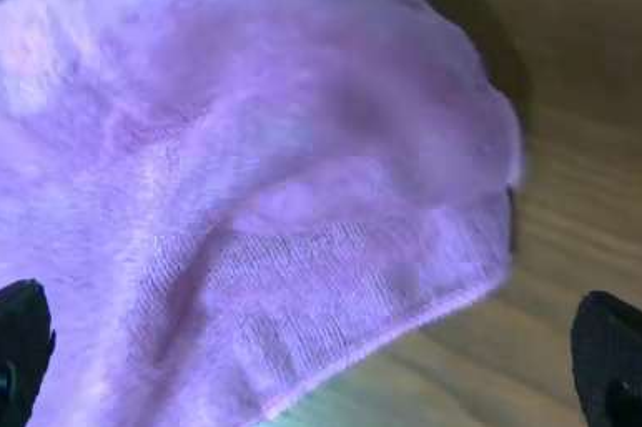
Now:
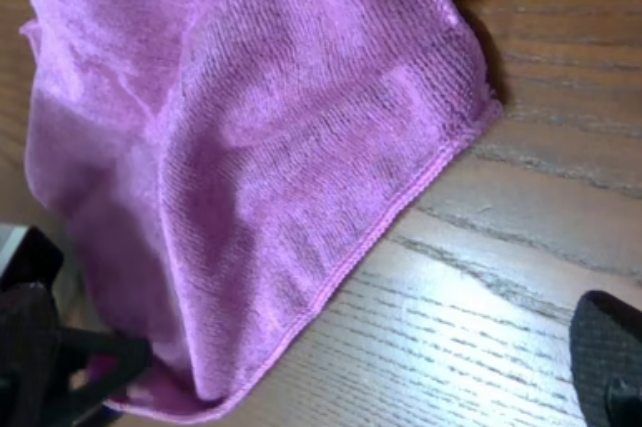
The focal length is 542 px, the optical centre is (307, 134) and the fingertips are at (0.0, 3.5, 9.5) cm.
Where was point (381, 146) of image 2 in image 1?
[393, 264]
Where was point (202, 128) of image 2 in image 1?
[228, 209]
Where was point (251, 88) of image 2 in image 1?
[297, 182]
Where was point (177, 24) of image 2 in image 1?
[223, 88]
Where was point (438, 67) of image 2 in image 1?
[483, 214]
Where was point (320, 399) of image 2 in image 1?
out of view
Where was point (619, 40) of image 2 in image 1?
[610, 229]
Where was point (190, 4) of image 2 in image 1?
[255, 77]
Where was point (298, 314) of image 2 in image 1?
[249, 417]
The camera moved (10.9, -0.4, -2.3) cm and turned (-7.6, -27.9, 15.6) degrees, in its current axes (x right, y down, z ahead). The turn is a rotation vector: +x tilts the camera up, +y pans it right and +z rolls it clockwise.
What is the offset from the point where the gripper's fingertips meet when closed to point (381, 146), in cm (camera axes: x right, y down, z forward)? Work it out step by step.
Same point in image 1: (393, 264)
Lens distortion: small
Corrected for the turn = (393, 264) rotated by (7.6, 27.9, -15.6) degrees = (737, 136)
Parallax in x = 737 - 381 = 356 px
Pixels from centre = 737 - 307 = 430 px
Depth = (focal length * move right - pixels from centre * move ahead) / parallax = (542 * 10.9 - 430 * (-2.3)) / 356 = (5907.8 - (-989)) / 356 = 6896.8 / 356 = 19.4 cm
Right of the camera = (x - centre x) * depth / focal length = (381 - 307) * 19.4 / 542 = 2.6 cm
Down from the camera = (y - centre y) * depth / focal length = (146 - 134) * 19.4 / 542 = 0.4 cm
Offset = (right, down, depth) - fingertips = (2.6, 0.4, 19.4) - (0.0, 3.5, 9.5) = (2.6, -3.1, 9.9) cm
Between the fingers? no
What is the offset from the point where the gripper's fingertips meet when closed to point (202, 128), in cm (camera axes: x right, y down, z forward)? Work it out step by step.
Same point in image 1: (228, 209)
Lens distortion: small
Corrected for the turn = (228, 209) rotated by (7.6, 27.9, -15.6) degrees = (511, 120)
Parallax in x = 511 - 202 = 309 px
Pixels from centre = 511 - 307 = 204 px
Depth = (focal length * move right - pixels from centre * move ahead) / parallax = (542 * 10.9 - 204 * (-2.3)) / 309 = (5907.8 - (-469.2)) / 309 = 6377 / 309 = 20.6 cm
Right of the camera = (x - centre x) * depth / focal length = (202 - 307) * 20.6 / 542 = -4.0 cm
Down from the camera = (y - centre y) * depth / focal length = (128 - 134) * 20.6 / 542 = -0.2 cm
Offset = (right, down, depth) - fingertips = (-4.0, -0.2, 20.6) - (0.0, 3.5, 9.5) = (-4.0, -3.7, 11.1) cm
Between the fingers? no
